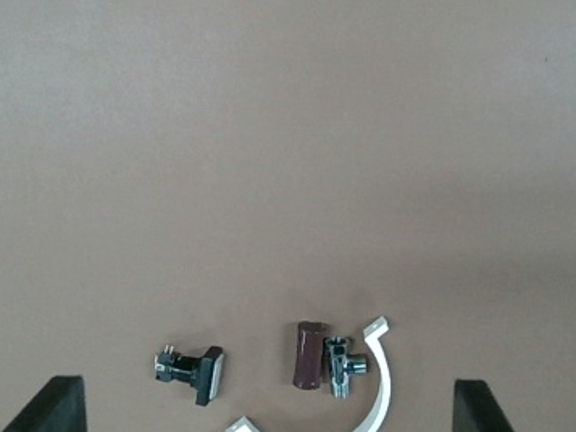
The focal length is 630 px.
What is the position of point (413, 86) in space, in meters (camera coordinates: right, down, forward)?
(0.124, -0.128, 0.605)

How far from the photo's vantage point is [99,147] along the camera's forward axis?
2.008ft

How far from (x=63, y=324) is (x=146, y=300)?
8.6 cm

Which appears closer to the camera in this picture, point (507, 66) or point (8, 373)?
point (507, 66)

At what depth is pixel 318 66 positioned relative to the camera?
1.973ft

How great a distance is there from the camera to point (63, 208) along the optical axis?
62.2 cm

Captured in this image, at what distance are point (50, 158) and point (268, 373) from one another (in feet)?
0.998

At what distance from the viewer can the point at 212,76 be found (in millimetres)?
602

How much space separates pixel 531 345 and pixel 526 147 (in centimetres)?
20.6

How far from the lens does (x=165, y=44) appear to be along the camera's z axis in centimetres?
59.7

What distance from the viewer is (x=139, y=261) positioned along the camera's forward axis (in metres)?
0.630

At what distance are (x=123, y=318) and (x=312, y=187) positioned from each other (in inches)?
9.07

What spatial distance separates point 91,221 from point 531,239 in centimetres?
44.2

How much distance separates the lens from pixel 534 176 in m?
0.620

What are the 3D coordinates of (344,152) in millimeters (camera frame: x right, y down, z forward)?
(56, -63, 615)

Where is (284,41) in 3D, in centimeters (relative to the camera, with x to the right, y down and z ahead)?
(-0.3, -17.0, 59.7)

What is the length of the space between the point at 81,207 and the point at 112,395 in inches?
7.68

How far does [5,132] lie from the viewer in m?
0.609

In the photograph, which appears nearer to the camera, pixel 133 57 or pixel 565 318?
pixel 133 57

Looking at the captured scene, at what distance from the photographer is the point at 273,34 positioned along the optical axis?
596 millimetres

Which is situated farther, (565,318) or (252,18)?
(565,318)
